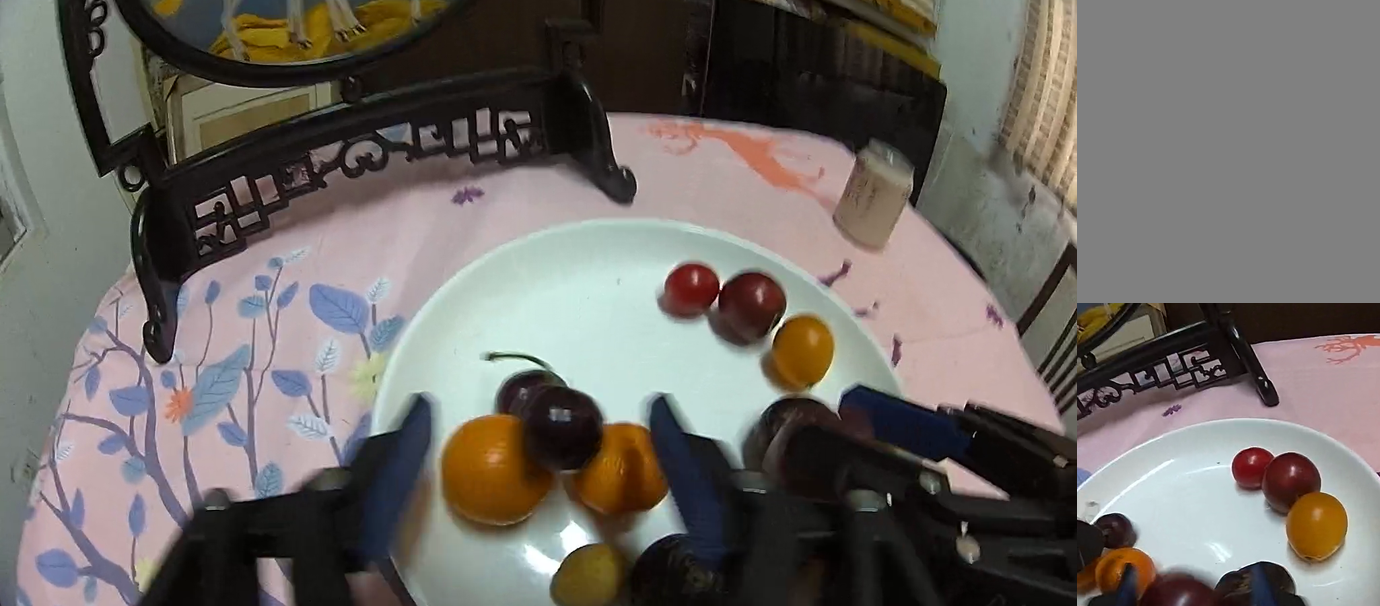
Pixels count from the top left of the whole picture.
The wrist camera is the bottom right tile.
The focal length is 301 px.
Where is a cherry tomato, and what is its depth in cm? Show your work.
Pixel: (1250, 467)
Endpoints: (1241, 489), (1257, 446)
Apparent span = sqrt((1257 - 1241)**2 + (489 - 446)**2) = 46 px
Actual span ~ 3.4 cm
Depth = focal length * actual span / apparent span = 301 * 3.4 / 46 = 22.2 cm
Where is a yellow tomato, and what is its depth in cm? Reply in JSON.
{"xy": [1316, 525], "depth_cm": 15.0}
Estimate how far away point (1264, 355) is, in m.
0.404
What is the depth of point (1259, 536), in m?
0.195
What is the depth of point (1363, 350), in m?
0.331
